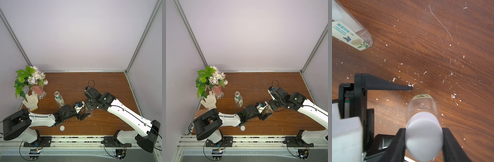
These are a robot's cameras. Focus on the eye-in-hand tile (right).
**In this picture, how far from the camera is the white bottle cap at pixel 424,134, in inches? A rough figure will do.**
About 3 in from the camera.

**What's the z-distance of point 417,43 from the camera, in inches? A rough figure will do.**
It's roughly 13 in from the lens.

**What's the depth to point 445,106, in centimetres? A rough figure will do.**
Somewhere near 30 cm.

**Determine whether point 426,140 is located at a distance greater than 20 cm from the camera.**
no

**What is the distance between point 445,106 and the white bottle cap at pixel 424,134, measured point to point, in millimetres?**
About 232 mm apart.

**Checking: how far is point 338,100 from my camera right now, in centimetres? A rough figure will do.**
I'd say 13 cm.

